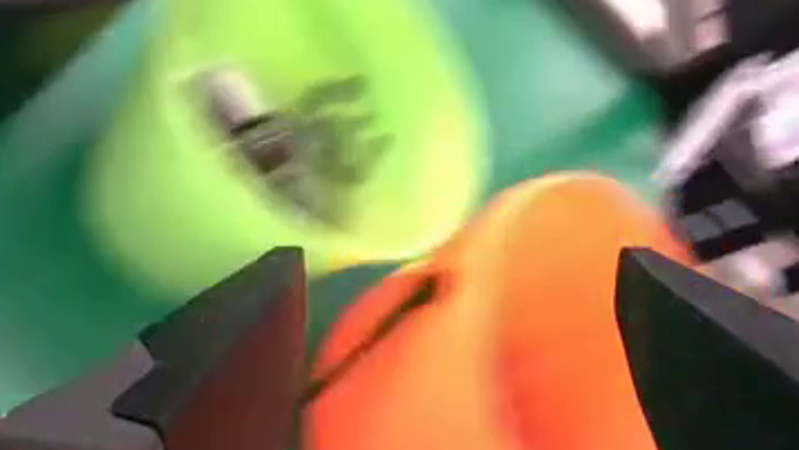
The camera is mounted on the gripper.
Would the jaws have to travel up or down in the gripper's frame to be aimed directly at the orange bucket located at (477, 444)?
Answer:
Down.
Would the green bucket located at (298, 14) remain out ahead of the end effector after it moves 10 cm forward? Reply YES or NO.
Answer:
YES.
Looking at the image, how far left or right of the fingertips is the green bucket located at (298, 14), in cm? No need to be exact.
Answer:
Left 6 cm.
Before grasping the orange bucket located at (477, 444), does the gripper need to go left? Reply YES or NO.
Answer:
NO.
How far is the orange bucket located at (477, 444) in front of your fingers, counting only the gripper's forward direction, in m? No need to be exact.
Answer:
About 0.09 m.
